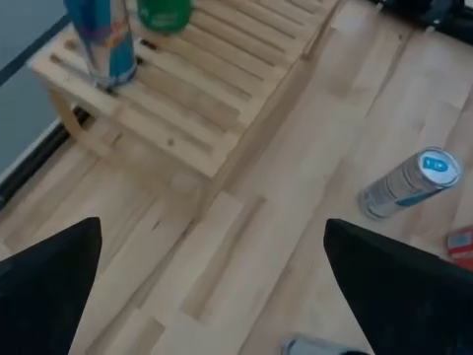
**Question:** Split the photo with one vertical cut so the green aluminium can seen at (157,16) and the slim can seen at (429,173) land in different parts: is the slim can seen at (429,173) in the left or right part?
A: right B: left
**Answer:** A

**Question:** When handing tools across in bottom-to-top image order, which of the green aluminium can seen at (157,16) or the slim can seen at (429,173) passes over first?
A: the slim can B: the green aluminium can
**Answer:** A

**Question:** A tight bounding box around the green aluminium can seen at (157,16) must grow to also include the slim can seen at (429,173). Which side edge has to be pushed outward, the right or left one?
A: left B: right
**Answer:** B

